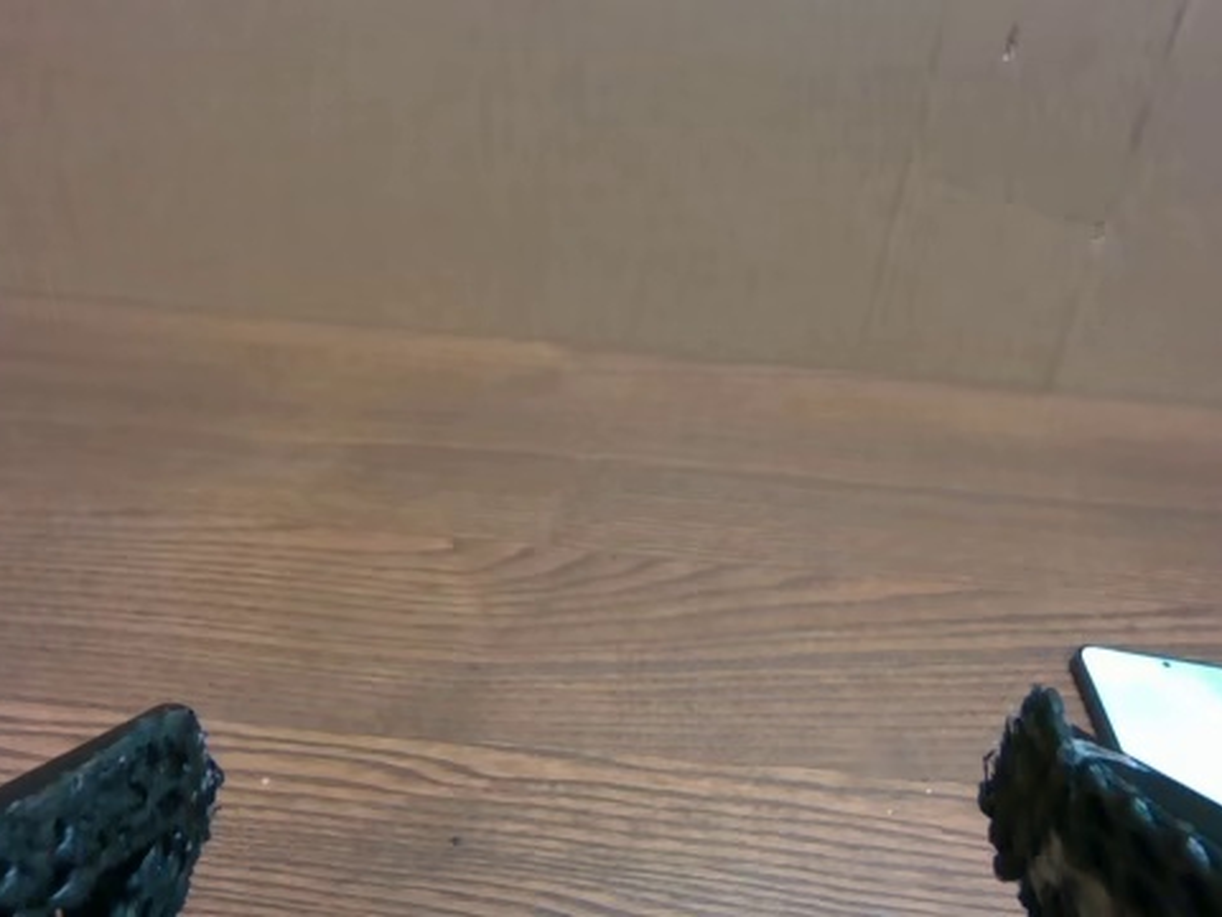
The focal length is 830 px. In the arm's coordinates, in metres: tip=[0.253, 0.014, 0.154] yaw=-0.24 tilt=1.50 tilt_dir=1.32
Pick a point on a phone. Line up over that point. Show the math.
Phone: pixel (1185, 714)
Where the gripper would land: below the image
Gap right in the image: about 0.241 m
Gap up in the image: about 0.167 m
Image right, in the arm's axes = (cos(yaw), sin(yaw)) = (cos(-0.24), sin(-0.24)) = (0.971, -0.238)
Image up, in the arm's axes = (-sin(yaw), cos(yaw)) = (0.238, 0.971)
Move = gap right * image right + gap up * image up = 0.241 * (0.971, -0.238) + 0.167 * (0.238, 0.971) = (0.274, 0.105) m
New position = tip + move = (0.253, 0.014) + (0.274, 0.105) = (0.527, 0.119) m
Length of the move = sqrt(0.274^2 + 0.105^2) = 0.293 m
Lined up before the move (within 0.02 m)? 0.293 >= 0.02, so no
